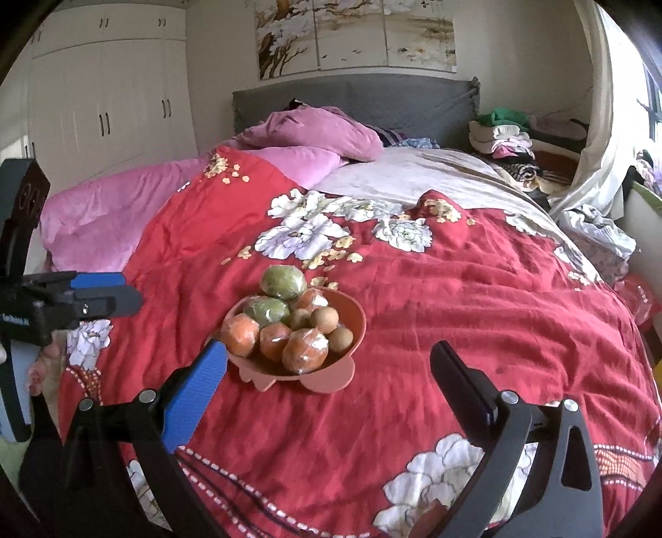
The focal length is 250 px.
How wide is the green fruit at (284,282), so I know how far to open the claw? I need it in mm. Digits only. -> 52
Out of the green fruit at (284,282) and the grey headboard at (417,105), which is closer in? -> green fruit
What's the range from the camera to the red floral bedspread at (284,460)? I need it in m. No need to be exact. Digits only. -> 0.15
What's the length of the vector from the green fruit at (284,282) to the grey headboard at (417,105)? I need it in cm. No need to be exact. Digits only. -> 196
